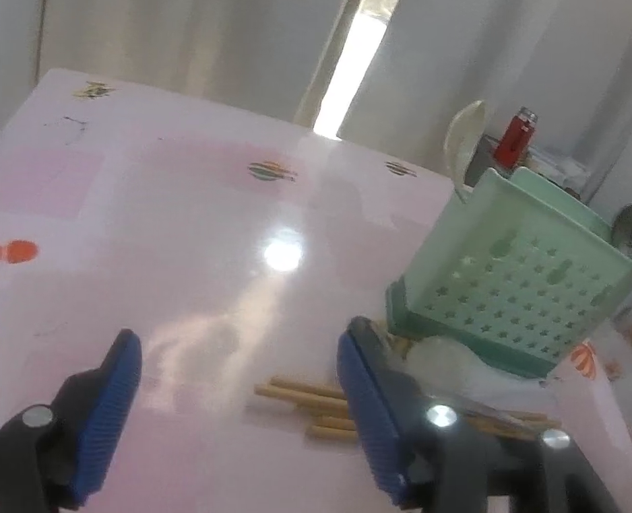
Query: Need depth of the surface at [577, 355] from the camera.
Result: 403 millimeters.
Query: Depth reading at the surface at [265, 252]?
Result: 319 millimeters.
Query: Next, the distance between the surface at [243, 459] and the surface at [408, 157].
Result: 1236 millimeters.
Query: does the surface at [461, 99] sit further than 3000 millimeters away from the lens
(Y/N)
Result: N.
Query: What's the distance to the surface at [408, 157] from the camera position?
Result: 1304 millimeters.
